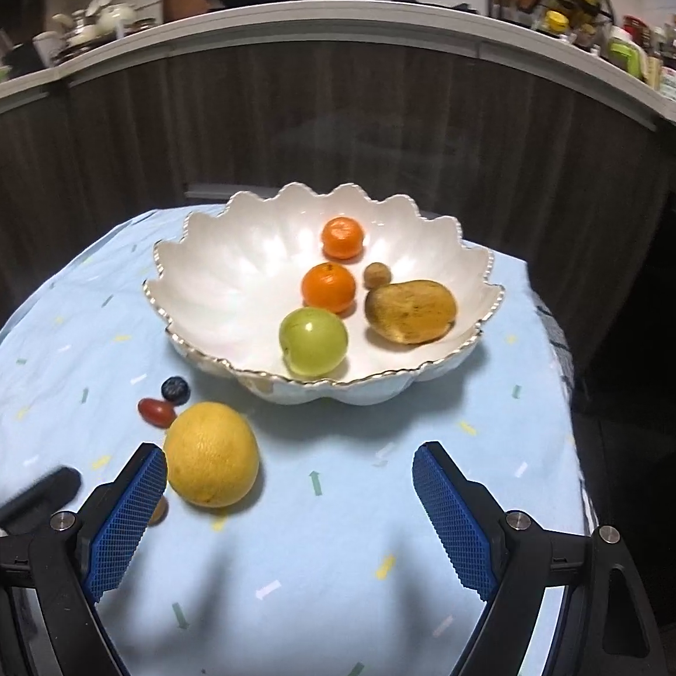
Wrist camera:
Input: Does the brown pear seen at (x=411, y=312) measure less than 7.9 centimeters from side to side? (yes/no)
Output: Yes.
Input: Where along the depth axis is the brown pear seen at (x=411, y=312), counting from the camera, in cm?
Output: 25 centimeters.
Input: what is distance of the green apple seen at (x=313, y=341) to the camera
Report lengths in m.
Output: 0.23 meters.
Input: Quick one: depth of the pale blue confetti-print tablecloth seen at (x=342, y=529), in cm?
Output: 18 centimeters.
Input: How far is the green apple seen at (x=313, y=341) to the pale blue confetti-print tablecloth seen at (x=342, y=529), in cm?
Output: 12 centimeters.
